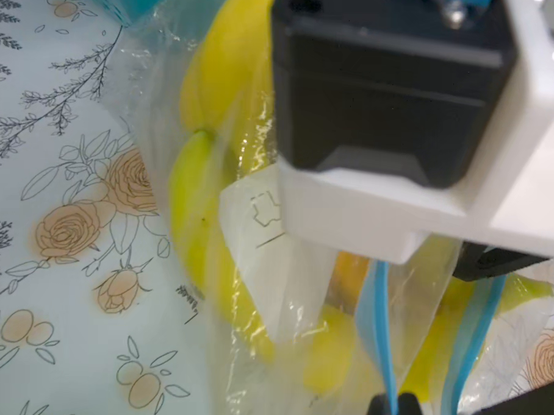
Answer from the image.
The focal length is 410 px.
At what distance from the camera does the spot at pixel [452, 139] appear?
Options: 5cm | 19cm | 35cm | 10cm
5cm
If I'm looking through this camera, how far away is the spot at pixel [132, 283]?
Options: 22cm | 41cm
22cm
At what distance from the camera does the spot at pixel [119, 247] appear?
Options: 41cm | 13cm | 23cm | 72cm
23cm
